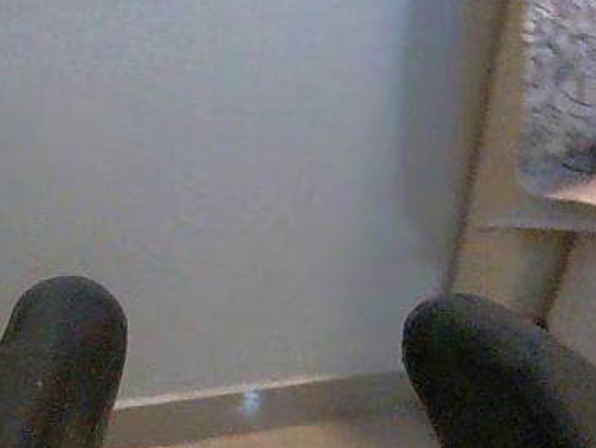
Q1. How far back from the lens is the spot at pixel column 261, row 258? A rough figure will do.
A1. 0.90 meters

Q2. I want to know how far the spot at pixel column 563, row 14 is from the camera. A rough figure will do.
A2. 0.64 meters

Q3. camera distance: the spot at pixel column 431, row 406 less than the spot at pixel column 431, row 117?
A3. yes

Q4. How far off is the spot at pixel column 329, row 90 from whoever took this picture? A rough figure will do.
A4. 0.82 meters

